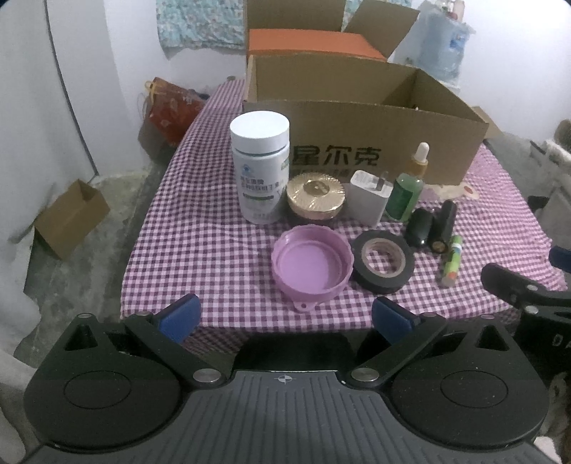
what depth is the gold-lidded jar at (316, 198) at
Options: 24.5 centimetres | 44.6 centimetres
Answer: 24.5 centimetres
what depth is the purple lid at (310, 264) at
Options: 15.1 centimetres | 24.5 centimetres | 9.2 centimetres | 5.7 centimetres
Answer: 24.5 centimetres
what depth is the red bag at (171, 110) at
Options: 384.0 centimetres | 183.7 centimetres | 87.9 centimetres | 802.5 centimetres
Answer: 87.9 centimetres
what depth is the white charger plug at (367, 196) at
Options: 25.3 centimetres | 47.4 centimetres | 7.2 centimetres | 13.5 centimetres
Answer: 25.3 centimetres
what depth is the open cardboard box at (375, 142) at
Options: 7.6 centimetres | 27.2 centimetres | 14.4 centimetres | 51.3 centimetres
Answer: 27.2 centimetres
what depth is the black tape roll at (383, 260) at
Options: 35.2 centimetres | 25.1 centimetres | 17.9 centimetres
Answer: 25.1 centimetres
